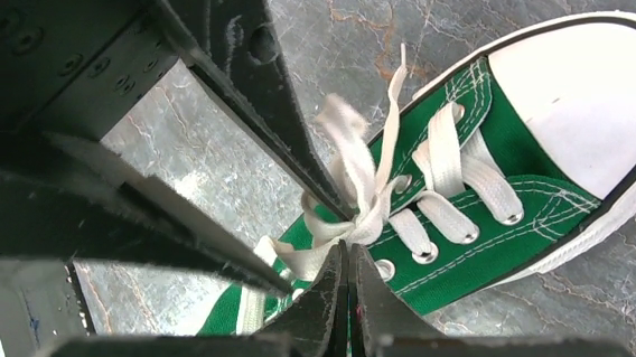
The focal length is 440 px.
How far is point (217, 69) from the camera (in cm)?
9.1
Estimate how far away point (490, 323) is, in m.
0.202
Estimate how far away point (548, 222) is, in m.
0.157
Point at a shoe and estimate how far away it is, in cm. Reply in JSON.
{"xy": [541, 141], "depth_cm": 15.4}
